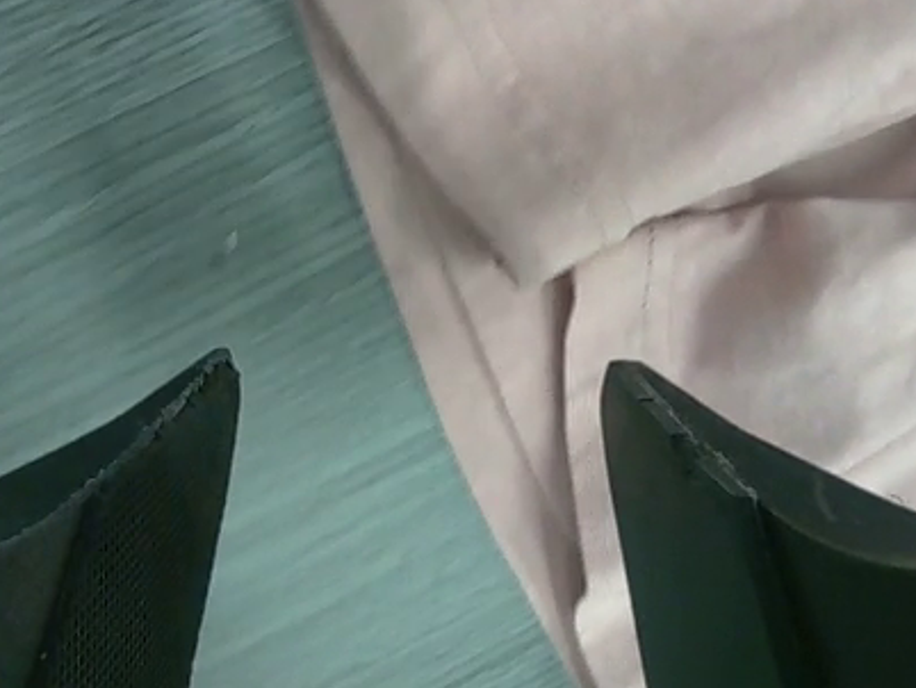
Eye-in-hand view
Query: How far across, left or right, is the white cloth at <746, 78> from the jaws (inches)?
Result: Right 2.5 inches.
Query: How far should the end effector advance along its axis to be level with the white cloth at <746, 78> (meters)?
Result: 0.060 meters.
